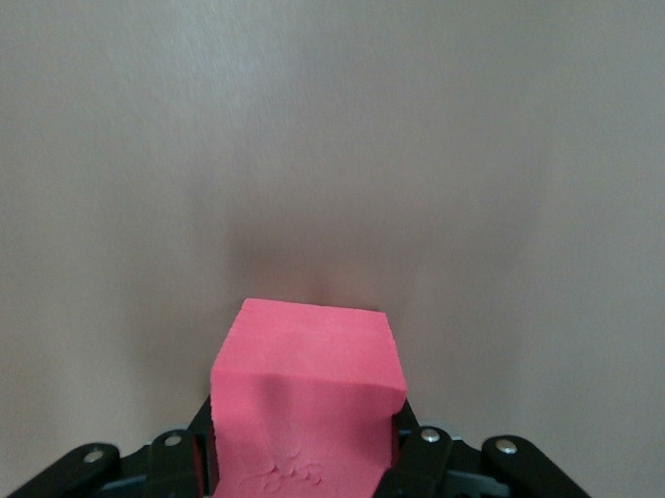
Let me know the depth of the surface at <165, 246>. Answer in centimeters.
The depth of the surface at <165, 246> is 16.7 centimeters.
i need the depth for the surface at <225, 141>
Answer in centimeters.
The surface at <225, 141> sits 15.8 centimeters from the camera.
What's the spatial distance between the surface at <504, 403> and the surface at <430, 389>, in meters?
The estimated distance from the surface at <430, 389> to the surface at <504, 403> is 0.038 meters.
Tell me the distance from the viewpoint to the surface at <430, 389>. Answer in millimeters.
The distance from the camera to the surface at <430, 389> is 190 millimeters.
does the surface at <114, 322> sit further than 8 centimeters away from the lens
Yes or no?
yes
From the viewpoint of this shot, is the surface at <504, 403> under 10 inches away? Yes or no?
yes
